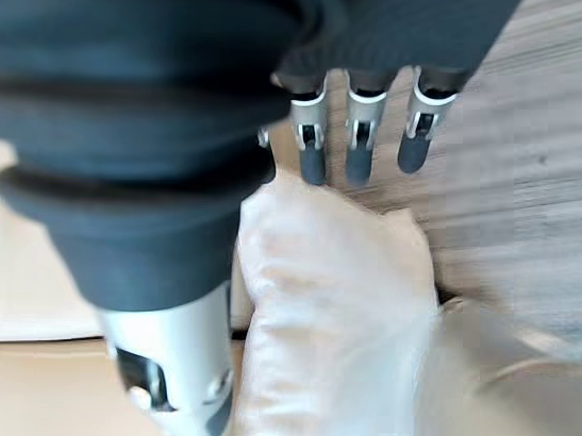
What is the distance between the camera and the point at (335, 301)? The point at (335, 301) is at a depth of 32.3 cm.
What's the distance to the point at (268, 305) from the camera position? The image puts the point at (268, 305) at a depth of 31.6 cm.
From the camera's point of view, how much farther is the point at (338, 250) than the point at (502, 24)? The point at (338, 250) sits deeper in the scene than the point at (502, 24), by 28.0 cm.
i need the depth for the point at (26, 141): The range from the camera to the point at (26, 141) is 5.0 cm.
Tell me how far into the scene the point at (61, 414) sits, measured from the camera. The camera sees the point at (61, 414) at a depth of 32.1 cm.
